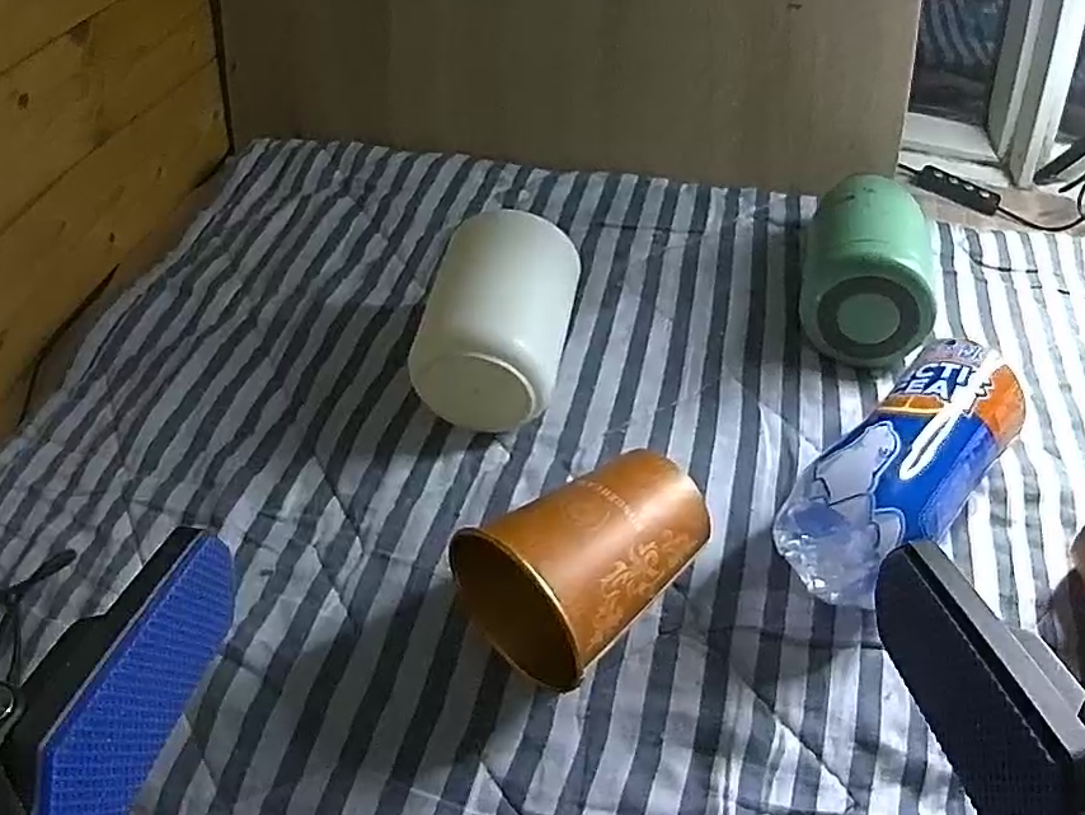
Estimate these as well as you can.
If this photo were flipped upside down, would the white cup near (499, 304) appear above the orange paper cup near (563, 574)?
No.
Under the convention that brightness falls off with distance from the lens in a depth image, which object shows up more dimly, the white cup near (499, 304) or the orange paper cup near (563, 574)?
The white cup.
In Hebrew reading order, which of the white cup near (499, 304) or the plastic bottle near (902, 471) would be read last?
The white cup.
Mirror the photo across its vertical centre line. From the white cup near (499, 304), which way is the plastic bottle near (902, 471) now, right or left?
Left.
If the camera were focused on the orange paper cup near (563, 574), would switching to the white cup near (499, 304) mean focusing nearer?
No.
